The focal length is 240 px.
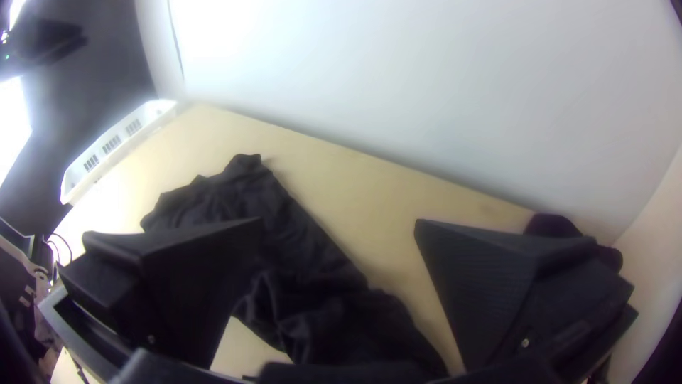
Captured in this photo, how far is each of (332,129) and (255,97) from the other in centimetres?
30.6

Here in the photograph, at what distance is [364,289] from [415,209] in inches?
6.99

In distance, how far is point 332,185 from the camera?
1.489 ft

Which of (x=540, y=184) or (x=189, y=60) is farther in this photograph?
(x=189, y=60)

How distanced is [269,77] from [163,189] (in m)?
0.438

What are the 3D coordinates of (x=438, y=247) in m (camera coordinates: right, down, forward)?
(0.037, 0.032, 0.083)

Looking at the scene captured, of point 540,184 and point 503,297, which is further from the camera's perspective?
point 540,184

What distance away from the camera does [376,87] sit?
534 millimetres

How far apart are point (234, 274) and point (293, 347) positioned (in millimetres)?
236

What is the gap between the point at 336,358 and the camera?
0.220 metres

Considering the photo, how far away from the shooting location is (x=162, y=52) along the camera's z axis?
3.176ft

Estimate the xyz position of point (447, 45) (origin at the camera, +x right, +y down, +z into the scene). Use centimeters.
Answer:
(20.4, -22.7, 39.8)

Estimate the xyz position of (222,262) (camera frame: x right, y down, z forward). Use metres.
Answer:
(-0.039, 0.033, 0.069)

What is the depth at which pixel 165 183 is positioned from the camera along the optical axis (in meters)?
0.448

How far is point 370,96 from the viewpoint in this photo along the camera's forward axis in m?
0.556

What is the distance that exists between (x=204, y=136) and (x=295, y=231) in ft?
1.350

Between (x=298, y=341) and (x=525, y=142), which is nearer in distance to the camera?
(x=298, y=341)

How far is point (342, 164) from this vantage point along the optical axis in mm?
497

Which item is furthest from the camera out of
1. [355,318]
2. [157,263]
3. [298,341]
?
[355,318]

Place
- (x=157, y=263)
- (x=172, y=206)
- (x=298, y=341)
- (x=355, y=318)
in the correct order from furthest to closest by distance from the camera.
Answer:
(x=172, y=206) → (x=355, y=318) → (x=298, y=341) → (x=157, y=263)

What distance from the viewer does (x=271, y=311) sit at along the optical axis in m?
0.261

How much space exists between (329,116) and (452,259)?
608mm

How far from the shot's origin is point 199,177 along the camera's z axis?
45.3cm
